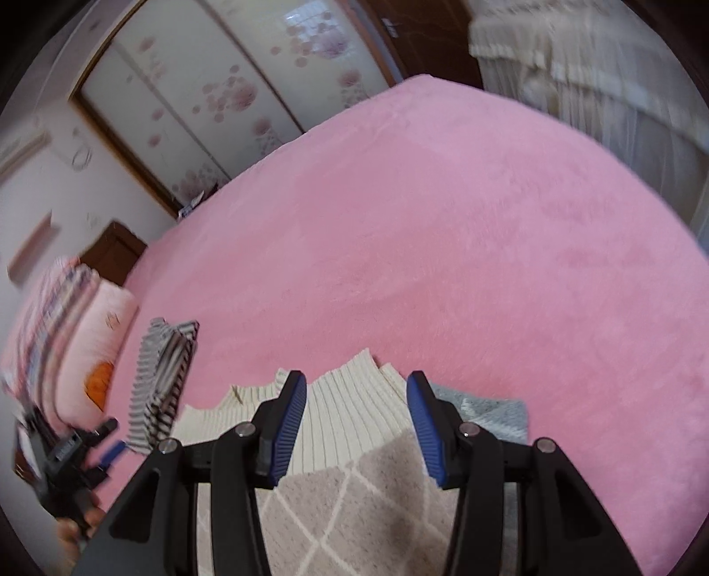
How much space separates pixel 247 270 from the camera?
0.500 m

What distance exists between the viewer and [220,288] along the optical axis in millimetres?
524

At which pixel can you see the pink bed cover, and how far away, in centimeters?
(443, 266), 27.7 centimeters

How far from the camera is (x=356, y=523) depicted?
0.165 metres

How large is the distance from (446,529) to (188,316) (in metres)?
0.628

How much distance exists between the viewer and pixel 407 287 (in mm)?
284

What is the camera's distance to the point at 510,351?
195 millimetres

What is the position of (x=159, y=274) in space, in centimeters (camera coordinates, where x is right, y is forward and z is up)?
(-88.1, 97.3, 14.0)

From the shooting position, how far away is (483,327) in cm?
21.9

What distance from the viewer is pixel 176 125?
1360mm

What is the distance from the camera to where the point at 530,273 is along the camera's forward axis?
8.61 inches

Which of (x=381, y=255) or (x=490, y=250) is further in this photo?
(x=381, y=255)

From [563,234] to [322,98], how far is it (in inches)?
72.74

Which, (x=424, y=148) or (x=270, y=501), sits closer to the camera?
(x=270, y=501)

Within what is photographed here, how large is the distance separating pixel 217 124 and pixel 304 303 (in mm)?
1953

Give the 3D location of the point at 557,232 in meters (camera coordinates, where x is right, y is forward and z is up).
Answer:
(0.214, 0.221, 0.078)

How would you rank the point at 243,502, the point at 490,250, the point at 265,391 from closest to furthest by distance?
1. the point at 243,502
2. the point at 490,250
3. the point at 265,391

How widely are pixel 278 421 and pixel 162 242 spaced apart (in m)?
1.742
